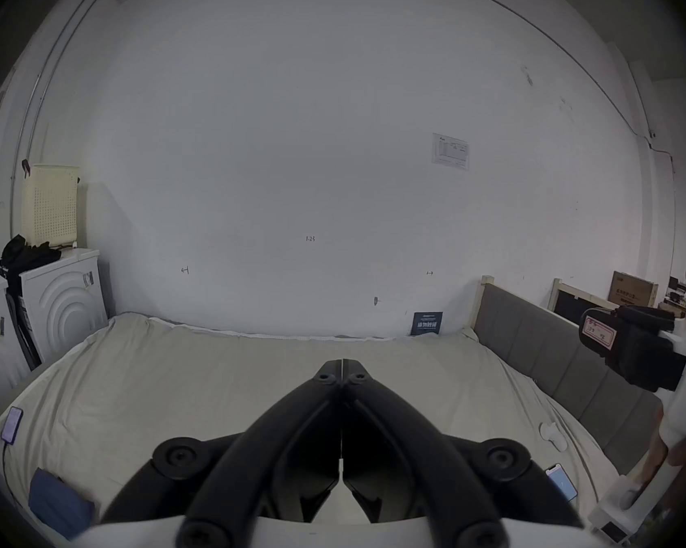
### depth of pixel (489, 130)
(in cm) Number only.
98

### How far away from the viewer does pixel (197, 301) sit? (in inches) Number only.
41

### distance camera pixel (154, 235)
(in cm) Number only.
93

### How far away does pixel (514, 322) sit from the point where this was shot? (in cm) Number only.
84

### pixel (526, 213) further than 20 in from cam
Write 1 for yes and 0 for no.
1

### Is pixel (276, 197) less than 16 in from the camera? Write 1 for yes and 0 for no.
0

